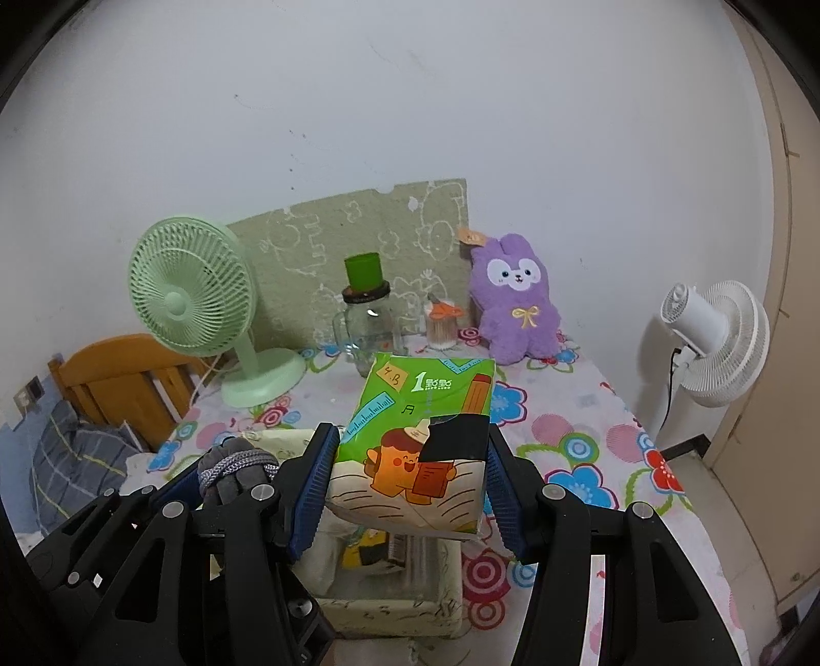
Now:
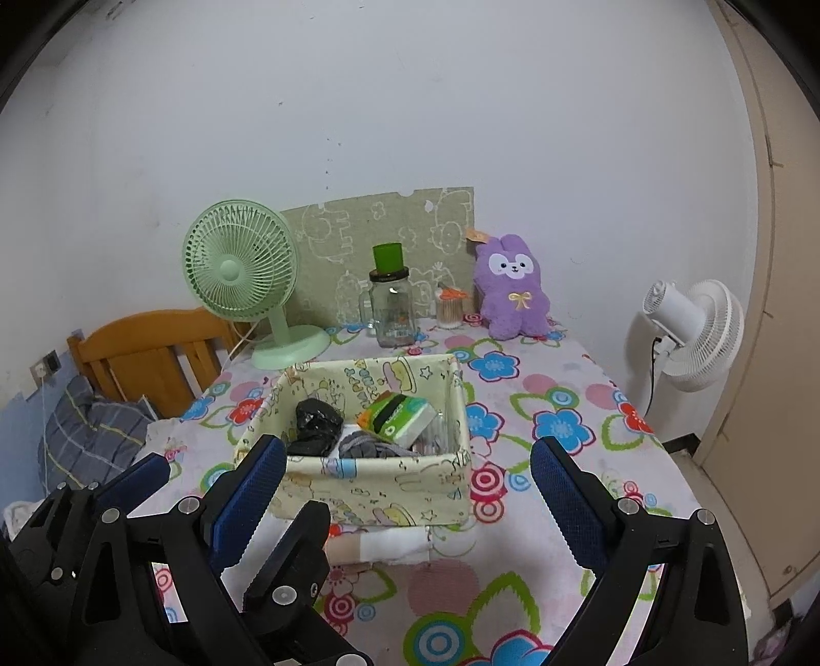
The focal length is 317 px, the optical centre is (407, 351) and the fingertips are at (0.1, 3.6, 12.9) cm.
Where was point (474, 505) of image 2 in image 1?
[469, 607]
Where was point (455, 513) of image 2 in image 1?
[444, 630]
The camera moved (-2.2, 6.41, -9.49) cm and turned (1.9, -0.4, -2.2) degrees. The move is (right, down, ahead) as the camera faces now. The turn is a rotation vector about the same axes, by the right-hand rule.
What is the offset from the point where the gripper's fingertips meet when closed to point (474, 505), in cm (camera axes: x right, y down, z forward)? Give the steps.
Same point in image 1: (469, 607)
Lens distortion: too large to triangulate
Depth by eye ≈ 27.7 cm
Right of the camera ≈ 6.5 cm
Down from the camera ≈ 15.1 cm
From the fingertips = (right, down, depth) - fingertips = (6.5, 15.1, 27.7) - (0.1, 3.6, 12.9) = (6.4, 11.5, 14.8) cm
Is that point where the fingertips would close? no
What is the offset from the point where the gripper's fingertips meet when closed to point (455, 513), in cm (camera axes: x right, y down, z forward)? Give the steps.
Same point in image 1: (444, 630)
Lens distortion: too large to triangulate
Depth by eye ≈ 24.5 cm
Right of the camera ≈ 4.1 cm
Down from the camera ≈ 14.0 cm
From the fingertips = (right, down, depth) - fingertips = (4.1, 14.0, 24.5) - (0.1, 3.6, 12.9) = (4.0, 10.4, 11.6) cm
Is that point where the fingertips would close? no
